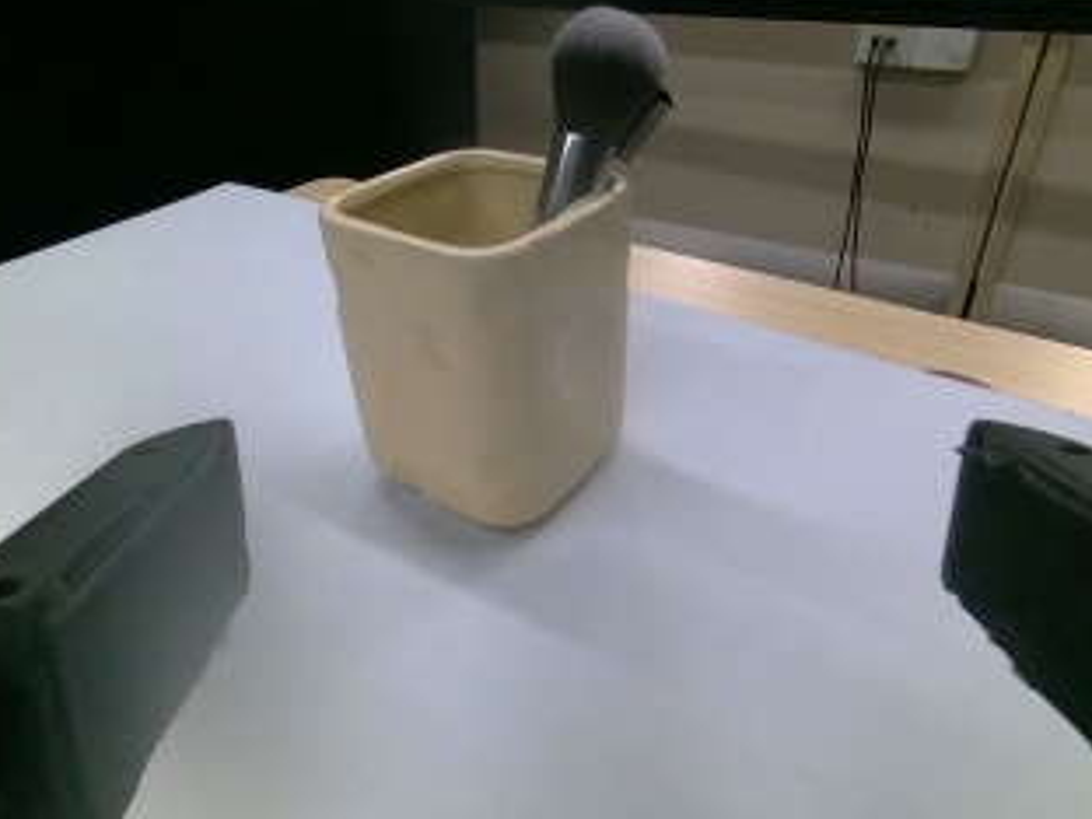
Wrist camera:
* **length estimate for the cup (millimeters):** 135
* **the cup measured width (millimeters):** 96
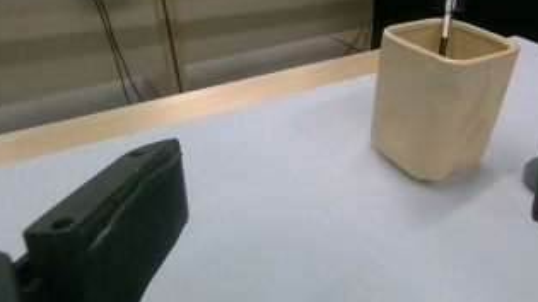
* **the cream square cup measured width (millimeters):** 97
